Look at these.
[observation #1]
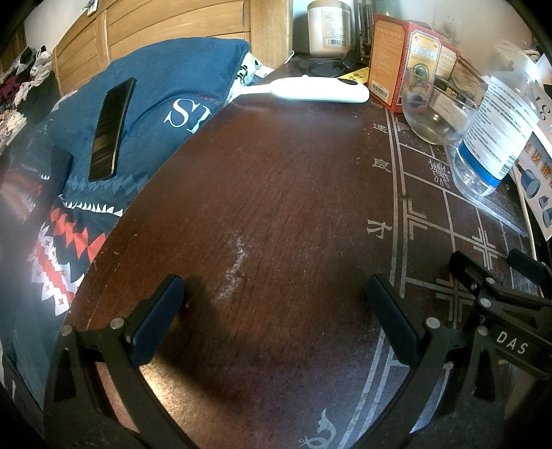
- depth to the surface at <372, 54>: 23.6 centimeters.
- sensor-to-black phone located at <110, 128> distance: 20.7 centimeters.
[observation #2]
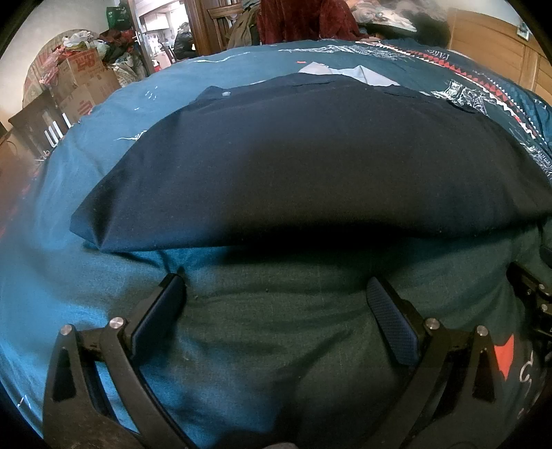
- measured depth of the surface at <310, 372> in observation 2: 7.0 centimeters.
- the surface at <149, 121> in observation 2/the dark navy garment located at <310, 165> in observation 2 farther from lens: The surface at <149, 121> in observation 2.
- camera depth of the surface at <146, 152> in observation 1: 21.9 centimeters.
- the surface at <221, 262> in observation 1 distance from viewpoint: 13.3 centimeters.
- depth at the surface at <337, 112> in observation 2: 12.4 centimeters.
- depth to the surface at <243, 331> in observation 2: 8.3 centimeters.
